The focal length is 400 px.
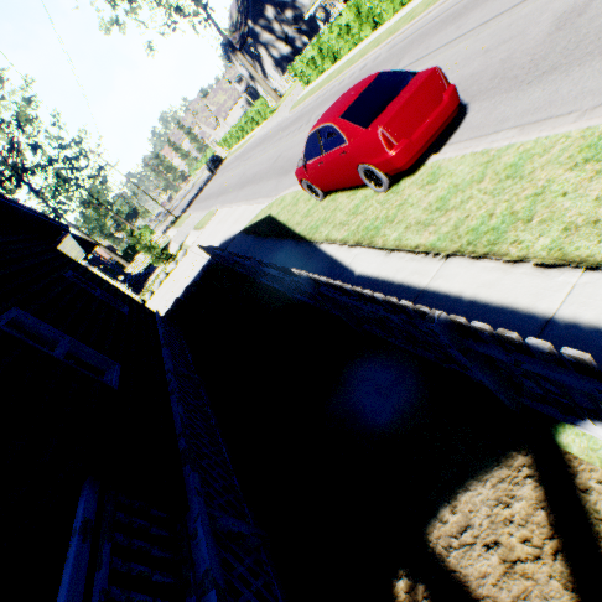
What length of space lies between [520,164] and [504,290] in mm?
2122

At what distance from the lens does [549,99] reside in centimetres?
566

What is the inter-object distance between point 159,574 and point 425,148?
22.7 feet

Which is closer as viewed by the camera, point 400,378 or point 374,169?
point 400,378

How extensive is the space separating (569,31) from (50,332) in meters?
9.32

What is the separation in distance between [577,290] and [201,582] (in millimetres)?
3958

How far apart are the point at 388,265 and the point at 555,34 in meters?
5.06

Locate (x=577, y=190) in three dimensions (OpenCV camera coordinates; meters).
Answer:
(2.88, -1.15, 4.00)

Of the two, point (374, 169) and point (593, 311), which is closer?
point (593, 311)

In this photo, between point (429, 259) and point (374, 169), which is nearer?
point (429, 259)

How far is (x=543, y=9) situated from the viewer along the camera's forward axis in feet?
25.4

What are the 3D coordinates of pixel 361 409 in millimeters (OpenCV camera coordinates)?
(724, 1286, 4574)

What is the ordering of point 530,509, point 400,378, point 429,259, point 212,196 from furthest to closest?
point 212,196 → point 429,259 → point 400,378 → point 530,509

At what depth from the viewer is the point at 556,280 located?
3.51 metres

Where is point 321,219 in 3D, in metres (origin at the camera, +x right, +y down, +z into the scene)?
(0.53, -1.92, 9.61)

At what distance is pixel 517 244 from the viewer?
13.7 ft

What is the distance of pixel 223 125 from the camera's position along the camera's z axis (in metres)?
81.4

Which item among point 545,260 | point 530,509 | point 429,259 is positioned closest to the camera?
point 530,509

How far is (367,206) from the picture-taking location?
7.99 m

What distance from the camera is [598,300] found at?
3086mm

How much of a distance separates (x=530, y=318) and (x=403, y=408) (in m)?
1.53

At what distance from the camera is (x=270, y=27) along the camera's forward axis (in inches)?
2031

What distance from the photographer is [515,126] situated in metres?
5.89
